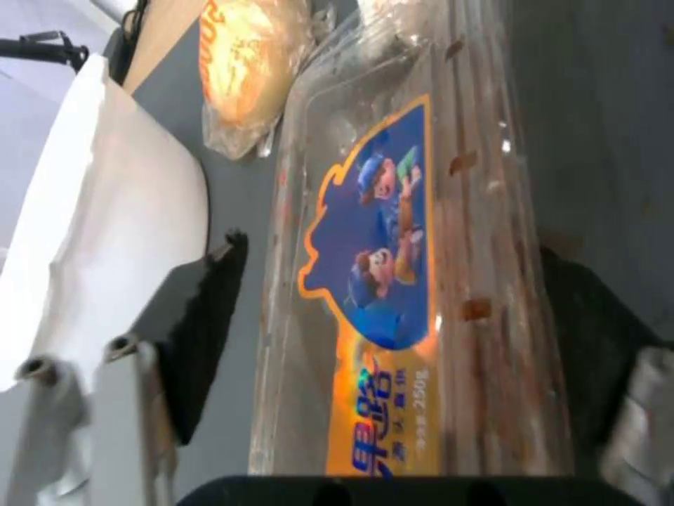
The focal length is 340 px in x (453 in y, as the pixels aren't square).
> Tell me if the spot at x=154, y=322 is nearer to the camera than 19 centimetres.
Yes.
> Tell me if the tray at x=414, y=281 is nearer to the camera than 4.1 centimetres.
No.
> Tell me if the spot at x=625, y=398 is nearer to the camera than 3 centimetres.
No.
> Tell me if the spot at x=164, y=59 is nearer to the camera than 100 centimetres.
Yes.
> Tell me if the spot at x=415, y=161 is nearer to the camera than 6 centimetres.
No.
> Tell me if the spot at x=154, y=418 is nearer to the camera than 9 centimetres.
Yes.
